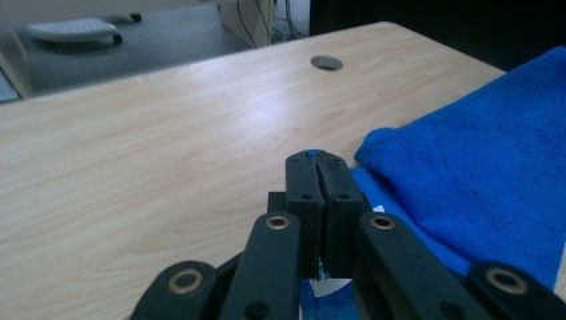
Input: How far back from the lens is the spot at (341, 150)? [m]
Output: About 0.294 metres.
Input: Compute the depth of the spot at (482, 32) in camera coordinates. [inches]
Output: About 36.3 inches.
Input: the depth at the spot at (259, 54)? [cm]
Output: About 43.2 centimetres.
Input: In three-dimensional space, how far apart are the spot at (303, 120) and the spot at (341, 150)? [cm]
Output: About 5.7 centimetres.
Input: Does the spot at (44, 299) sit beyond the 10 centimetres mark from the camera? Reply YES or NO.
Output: YES.
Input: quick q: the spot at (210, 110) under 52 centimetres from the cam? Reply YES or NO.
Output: YES.
